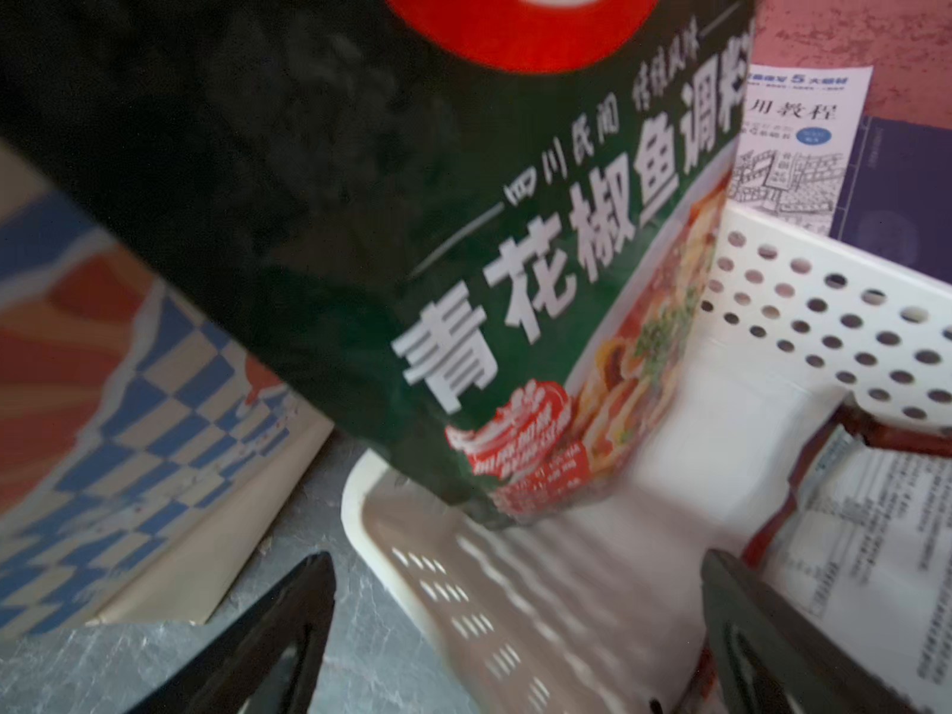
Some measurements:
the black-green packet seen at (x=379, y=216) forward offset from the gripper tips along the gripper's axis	0.6 centimetres
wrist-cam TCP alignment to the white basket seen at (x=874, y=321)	right: 16.9 centimetres, up: 1.5 centimetres
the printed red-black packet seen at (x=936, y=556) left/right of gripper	right
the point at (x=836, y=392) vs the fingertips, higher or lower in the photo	higher
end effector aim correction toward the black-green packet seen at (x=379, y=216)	left: 2.2 centimetres, up: 7.7 centimetres
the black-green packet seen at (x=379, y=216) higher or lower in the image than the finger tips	higher
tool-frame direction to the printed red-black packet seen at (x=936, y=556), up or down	down
